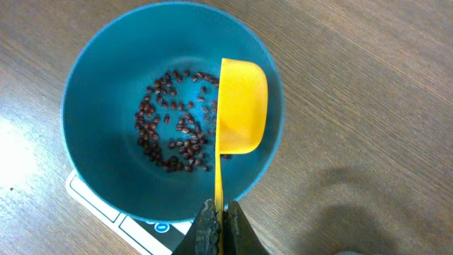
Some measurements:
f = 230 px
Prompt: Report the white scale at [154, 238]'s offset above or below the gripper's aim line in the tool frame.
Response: down: 13.5 cm

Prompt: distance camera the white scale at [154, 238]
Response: 24.1 cm

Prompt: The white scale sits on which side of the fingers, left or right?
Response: left

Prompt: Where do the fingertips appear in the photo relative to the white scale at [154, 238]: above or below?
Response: above

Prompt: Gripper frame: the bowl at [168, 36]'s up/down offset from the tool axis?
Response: up: 5.9 cm

